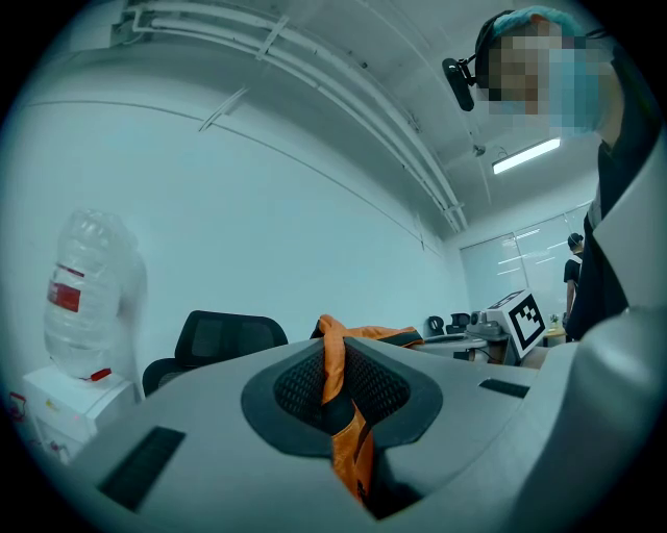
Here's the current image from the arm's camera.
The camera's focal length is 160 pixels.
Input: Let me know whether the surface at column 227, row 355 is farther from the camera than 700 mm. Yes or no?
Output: no
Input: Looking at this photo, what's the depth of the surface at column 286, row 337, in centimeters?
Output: 53.3 cm
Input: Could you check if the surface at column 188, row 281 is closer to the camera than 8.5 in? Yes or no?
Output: no
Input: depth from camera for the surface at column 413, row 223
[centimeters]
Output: 209.2 cm
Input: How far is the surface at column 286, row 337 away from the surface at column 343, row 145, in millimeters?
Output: 1854 mm
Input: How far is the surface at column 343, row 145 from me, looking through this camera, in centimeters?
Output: 149.4 cm
